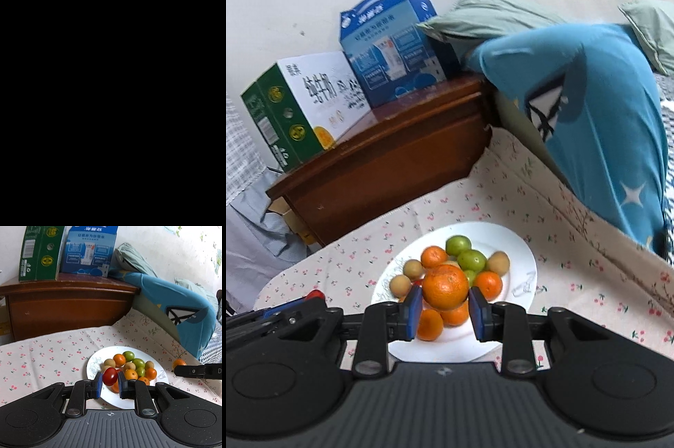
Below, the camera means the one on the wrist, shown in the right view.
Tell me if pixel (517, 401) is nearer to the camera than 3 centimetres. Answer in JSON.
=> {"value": false}
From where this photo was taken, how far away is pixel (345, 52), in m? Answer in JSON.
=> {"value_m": 0.538}
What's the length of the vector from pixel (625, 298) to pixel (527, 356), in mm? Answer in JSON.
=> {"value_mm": 203}
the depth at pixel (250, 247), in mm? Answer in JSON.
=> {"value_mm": 573}
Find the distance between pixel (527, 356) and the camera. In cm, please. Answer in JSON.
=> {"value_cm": 6.1}
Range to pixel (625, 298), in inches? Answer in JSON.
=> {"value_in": 7.7}
